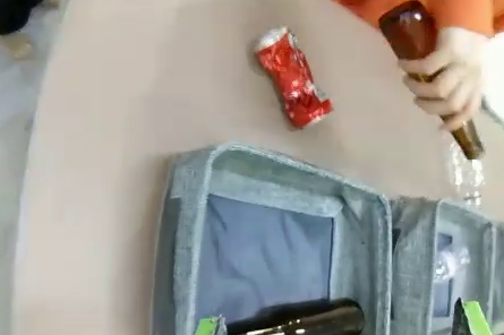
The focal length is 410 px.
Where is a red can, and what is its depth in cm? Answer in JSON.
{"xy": [307, 105], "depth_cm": 49.3}
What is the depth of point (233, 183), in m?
0.44
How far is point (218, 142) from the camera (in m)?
0.45
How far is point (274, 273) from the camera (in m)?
0.47
